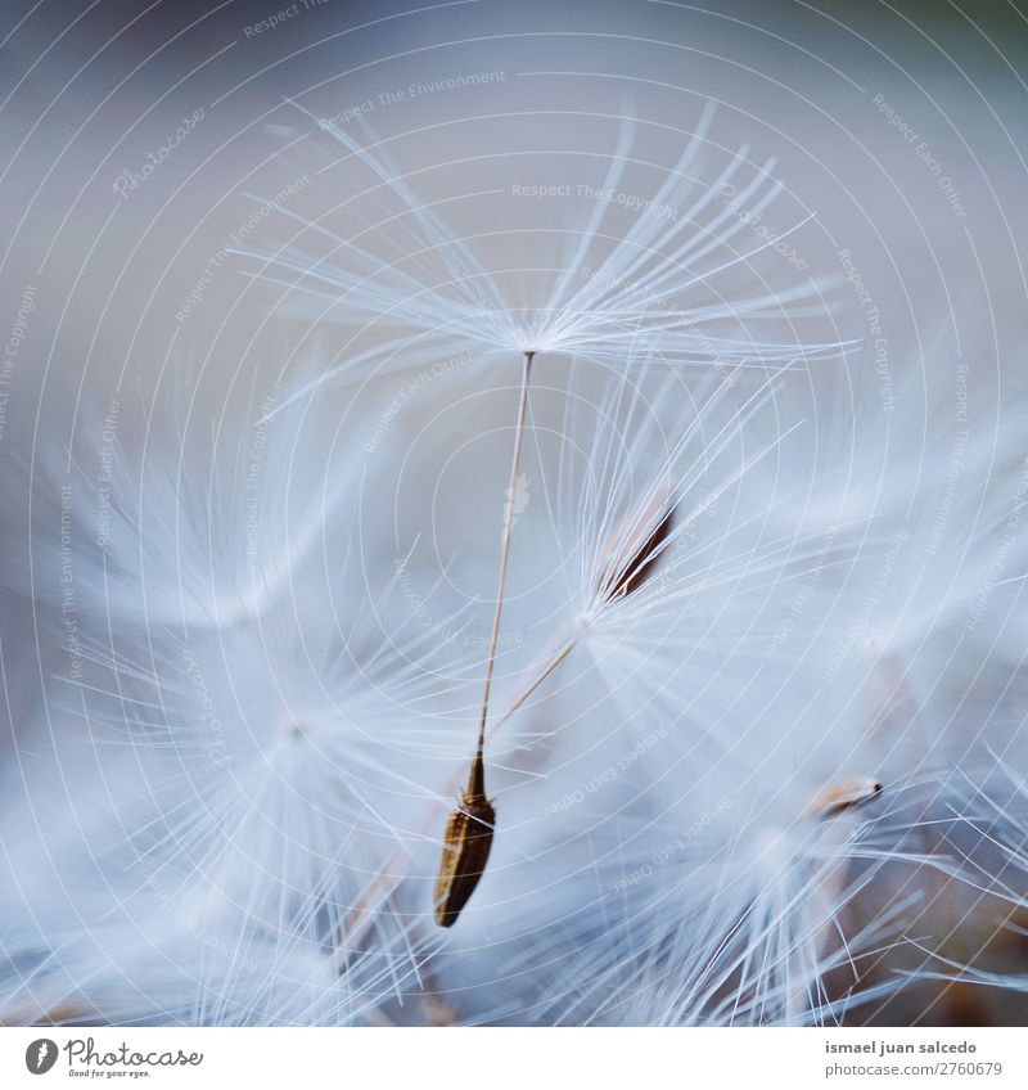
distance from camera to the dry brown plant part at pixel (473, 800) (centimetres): 3.0
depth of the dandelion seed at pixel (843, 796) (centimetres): 3.1
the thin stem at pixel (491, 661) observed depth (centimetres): 3.0
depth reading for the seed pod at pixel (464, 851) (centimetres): 3.0
